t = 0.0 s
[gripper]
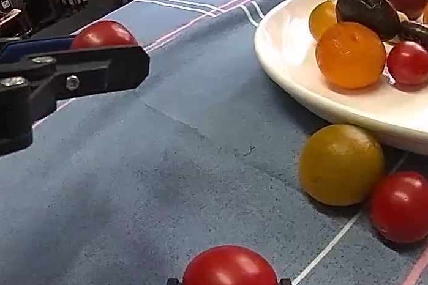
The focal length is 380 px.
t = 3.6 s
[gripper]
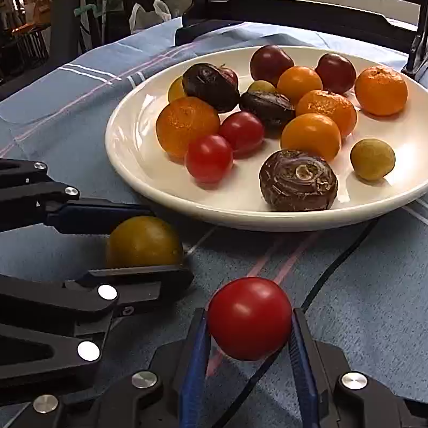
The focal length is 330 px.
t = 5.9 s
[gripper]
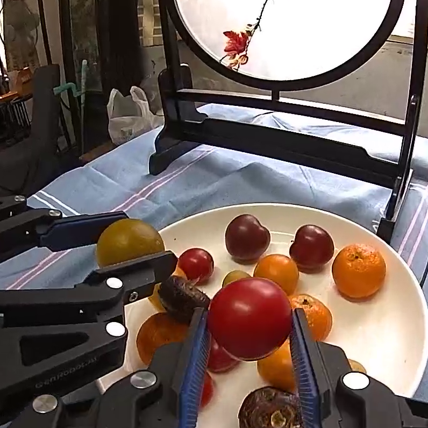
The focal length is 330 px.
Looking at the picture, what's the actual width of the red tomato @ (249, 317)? Approximately 30 mm
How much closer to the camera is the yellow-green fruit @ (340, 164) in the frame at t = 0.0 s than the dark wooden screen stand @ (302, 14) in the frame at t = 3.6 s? 221 mm
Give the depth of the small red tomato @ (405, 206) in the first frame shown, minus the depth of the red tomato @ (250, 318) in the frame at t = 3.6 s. 30 mm
